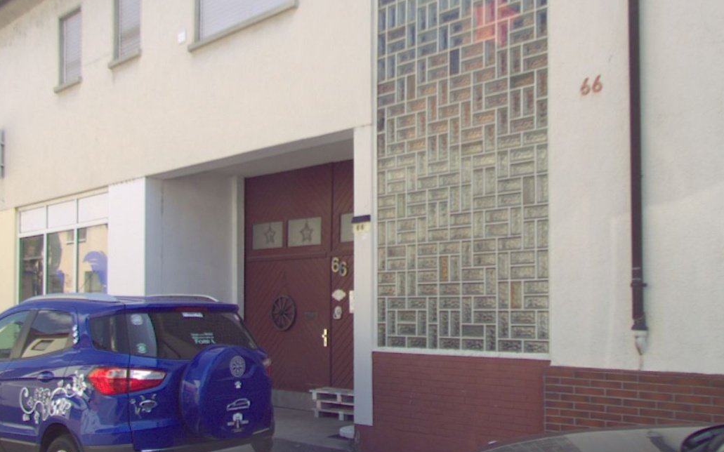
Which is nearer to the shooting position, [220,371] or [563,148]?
[220,371]

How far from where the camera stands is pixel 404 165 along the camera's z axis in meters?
7.17

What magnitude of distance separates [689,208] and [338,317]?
5.40 meters

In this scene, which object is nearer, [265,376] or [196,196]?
[265,376]

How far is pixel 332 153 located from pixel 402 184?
7.95 ft

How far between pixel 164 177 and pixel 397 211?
4.48 metres

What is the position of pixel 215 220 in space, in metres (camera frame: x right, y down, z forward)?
(-2.29, -0.07, 10.87)

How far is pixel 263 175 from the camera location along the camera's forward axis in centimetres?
1110

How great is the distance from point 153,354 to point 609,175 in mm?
3681

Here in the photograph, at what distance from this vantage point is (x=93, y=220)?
11.0 meters

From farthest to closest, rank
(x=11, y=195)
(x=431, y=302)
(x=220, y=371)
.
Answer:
(x=11, y=195)
(x=431, y=302)
(x=220, y=371)

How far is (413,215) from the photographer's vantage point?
6900mm

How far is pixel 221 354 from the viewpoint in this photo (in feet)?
15.8

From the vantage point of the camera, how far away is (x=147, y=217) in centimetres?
992

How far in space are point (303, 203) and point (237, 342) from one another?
15.5 feet

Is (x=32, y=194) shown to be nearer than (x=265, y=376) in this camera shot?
No

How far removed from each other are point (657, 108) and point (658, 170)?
0.45m

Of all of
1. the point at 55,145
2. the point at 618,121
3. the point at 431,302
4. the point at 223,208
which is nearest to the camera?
the point at 618,121

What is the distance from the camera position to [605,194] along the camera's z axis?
18.4ft

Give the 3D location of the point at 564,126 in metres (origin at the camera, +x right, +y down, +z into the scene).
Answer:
(1.64, -0.77, 5.87)

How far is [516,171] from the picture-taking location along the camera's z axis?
21.7ft

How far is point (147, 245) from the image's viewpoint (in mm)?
9875

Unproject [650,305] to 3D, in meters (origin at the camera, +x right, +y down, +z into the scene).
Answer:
(2.13, 0.58, 5.23)
